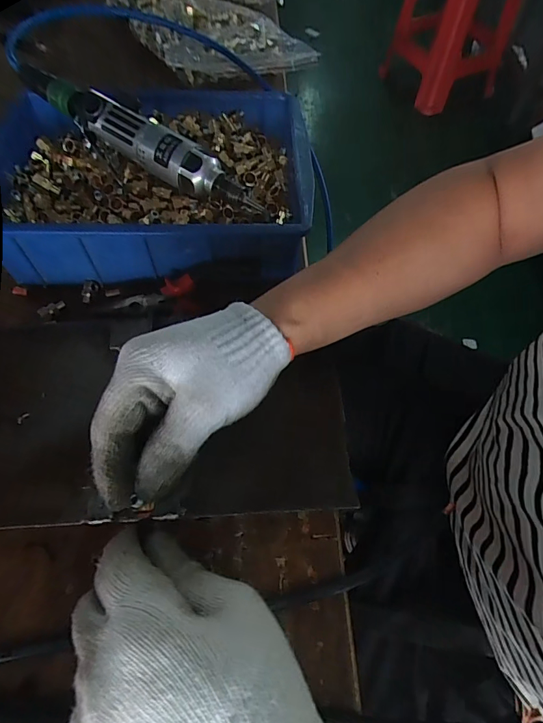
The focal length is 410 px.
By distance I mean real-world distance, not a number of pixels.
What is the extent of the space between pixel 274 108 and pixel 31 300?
0.311 meters

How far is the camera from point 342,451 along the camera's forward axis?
0.327m

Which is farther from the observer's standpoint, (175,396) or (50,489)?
(50,489)

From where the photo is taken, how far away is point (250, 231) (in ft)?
1.137

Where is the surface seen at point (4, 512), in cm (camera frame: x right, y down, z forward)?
(-18.9, 10.7, 29.3)

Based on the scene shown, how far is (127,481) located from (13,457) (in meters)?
0.133

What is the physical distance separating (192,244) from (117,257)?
0.071 m

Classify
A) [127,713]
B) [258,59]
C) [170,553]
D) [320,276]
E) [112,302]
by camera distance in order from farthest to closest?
[258,59]
[112,302]
[320,276]
[170,553]
[127,713]

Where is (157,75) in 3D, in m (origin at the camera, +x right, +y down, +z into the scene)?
(-0.155, -0.387, 0.559)

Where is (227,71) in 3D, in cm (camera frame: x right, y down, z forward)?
(-5.6, -37.1, 52.9)

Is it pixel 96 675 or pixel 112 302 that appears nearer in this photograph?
pixel 96 675

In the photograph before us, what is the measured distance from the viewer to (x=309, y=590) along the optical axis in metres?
0.292

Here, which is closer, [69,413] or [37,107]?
[69,413]

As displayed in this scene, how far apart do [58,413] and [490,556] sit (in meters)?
0.360

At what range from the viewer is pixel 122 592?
0.189 m

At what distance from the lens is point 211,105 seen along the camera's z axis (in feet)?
1.402

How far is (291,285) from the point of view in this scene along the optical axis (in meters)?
0.285

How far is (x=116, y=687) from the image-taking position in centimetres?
16.5

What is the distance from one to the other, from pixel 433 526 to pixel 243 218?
0.373 metres

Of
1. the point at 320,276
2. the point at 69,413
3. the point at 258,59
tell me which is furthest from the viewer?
the point at 258,59

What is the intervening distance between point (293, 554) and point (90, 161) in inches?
15.38

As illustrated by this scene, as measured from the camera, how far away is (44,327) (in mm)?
369

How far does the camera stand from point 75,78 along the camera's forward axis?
1.776 ft
